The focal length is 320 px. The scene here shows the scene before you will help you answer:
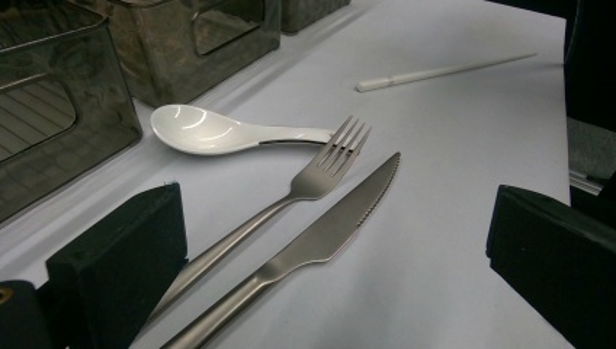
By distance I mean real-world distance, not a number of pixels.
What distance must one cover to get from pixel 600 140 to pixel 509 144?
133.8cm

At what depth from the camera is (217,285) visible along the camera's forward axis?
0.151 metres

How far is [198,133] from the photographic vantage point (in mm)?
208

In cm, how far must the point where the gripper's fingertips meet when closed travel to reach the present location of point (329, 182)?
8.6

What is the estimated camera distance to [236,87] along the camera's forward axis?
26.5 centimetres

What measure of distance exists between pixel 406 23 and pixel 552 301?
15.59 inches

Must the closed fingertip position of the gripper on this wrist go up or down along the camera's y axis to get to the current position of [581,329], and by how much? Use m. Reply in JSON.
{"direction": "down", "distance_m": 0.023}

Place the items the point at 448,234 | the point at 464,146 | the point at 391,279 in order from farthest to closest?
1. the point at 464,146
2. the point at 448,234
3. the point at 391,279

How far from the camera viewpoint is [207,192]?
0.188 m

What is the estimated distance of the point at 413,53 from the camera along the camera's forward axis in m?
0.340

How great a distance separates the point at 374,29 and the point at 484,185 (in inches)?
9.55

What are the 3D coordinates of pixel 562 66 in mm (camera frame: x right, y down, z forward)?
(285, -121, 350)

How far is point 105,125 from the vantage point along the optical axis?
0.185 metres

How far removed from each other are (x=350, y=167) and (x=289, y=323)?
0.354 ft

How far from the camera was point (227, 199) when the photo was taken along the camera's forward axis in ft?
0.610

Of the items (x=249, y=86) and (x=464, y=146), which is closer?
(x=464, y=146)

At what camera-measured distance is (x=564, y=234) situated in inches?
2.49

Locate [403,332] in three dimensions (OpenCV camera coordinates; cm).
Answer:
(4.3, 7.2, 14.4)

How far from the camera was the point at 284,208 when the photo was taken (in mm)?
185

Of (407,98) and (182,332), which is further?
(407,98)

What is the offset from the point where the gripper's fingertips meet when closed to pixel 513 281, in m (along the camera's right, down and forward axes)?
(0.040, 0.018, -0.038)

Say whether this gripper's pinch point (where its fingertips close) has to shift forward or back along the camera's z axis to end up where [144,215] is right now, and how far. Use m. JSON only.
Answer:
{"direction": "back", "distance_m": 0.046}

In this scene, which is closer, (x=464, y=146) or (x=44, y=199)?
(x=44, y=199)

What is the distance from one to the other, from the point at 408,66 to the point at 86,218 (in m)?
0.300

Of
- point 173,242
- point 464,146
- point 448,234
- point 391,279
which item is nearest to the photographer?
point 173,242

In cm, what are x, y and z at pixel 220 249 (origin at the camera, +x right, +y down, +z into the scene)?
(-4.5, 3.8, 16.2)

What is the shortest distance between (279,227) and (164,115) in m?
0.103
